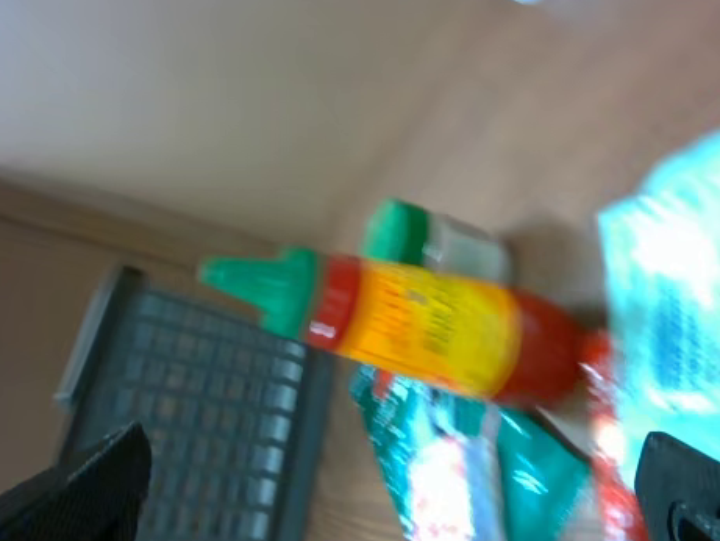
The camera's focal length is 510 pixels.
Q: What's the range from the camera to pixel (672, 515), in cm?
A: 8.0 cm from the camera.
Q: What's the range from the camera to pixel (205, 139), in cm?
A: 87.6 cm from the camera.
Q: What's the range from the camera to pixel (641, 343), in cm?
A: 17.8 cm from the camera.
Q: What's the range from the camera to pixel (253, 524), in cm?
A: 57.6 cm from the camera.
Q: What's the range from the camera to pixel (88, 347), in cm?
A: 54.0 cm from the camera.
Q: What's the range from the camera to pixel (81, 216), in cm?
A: 105.3 cm from the camera.
